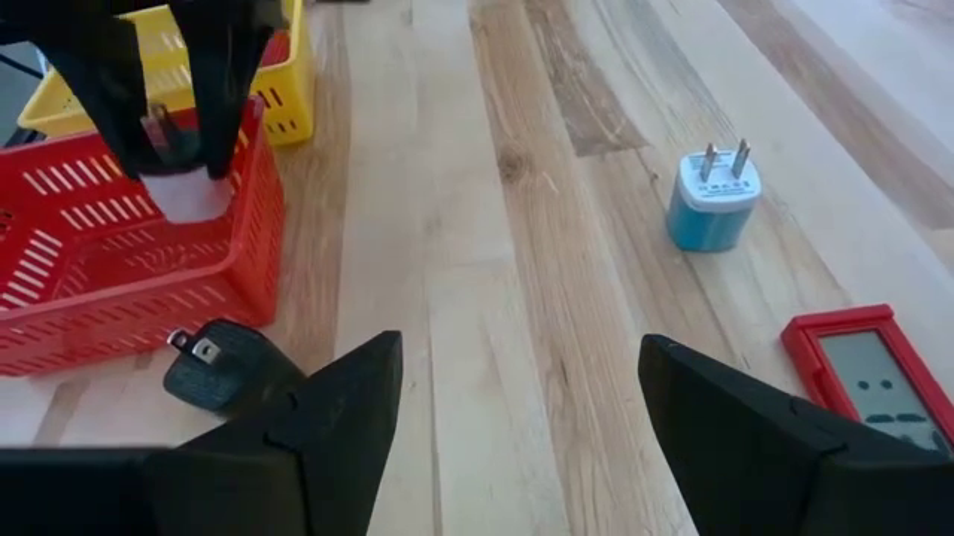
Q1. If the image were displayed upside down on a monitor, which of the red-framed clock at [874, 371] or the blue charger at [713, 200] would a viewer see further down the screen?
A: the red-framed clock
B: the blue charger
A1. B

Q2. In the image, which direction should the black adapter at [224, 369] be nudged to increase its distance from the blue charger at [713, 200], right or left?
A: right
B: left
A2. B

Q3. Which direction, right or left, in the image should the black adapter at [224, 369] be carried to place it onto the blue charger at [713, 200]?
A: right
B: left
A3. A

Q4. From the camera's own point of view, is the red-framed clock at [874, 371] toward its right or left?
A: left
B: right
A4. B

